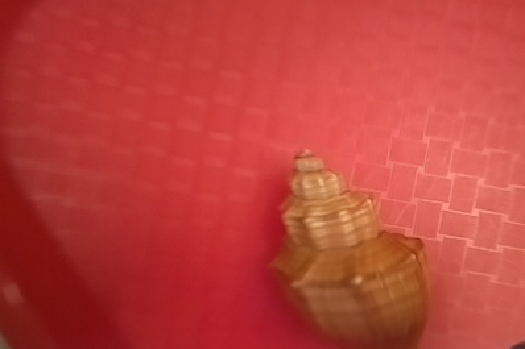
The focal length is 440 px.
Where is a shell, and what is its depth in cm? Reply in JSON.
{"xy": [358, 290], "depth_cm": 9.2}
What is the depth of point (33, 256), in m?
0.109
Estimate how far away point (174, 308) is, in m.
0.116
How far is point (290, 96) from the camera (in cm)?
11.4
